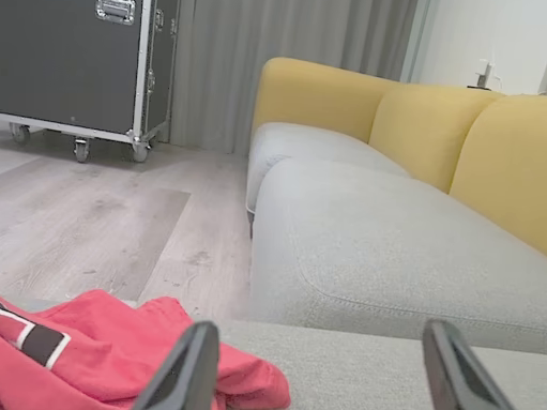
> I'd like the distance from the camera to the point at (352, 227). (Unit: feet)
about 2.9 ft
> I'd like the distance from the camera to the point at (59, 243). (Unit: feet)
about 5.1 ft
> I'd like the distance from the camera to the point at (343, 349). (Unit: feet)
about 1.4 ft
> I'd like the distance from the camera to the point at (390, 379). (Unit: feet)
about 1.2 ft
